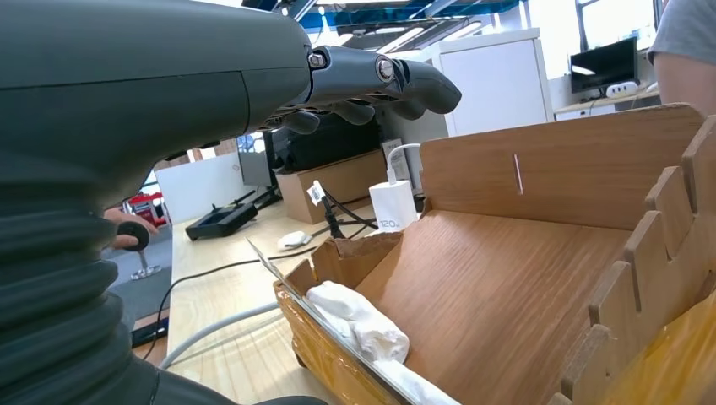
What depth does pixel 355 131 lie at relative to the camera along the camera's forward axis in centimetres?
94.1
